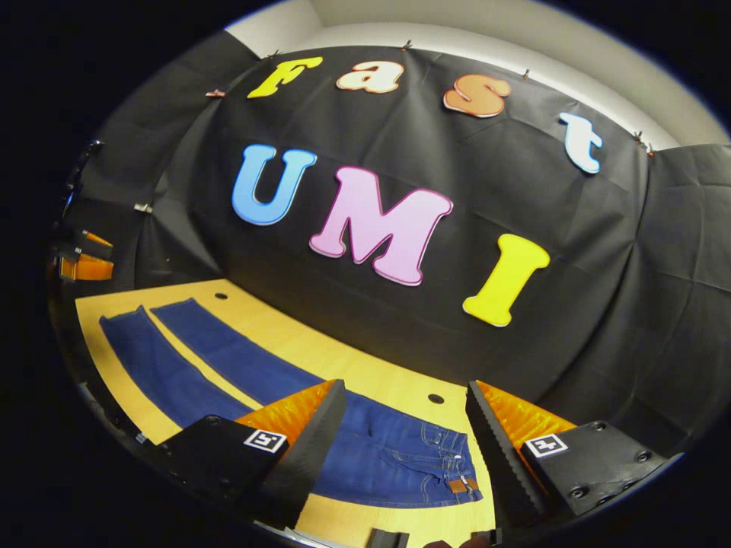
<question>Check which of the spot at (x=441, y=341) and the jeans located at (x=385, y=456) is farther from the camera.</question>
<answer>spot at (x=441, y=341)</answer>
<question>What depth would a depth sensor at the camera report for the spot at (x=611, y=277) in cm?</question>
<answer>49.6</answer>
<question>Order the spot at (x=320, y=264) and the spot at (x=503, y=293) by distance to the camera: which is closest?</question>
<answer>spot at (x=503, y=293)</answer>
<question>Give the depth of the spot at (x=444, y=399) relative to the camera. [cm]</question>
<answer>63.5</answer>
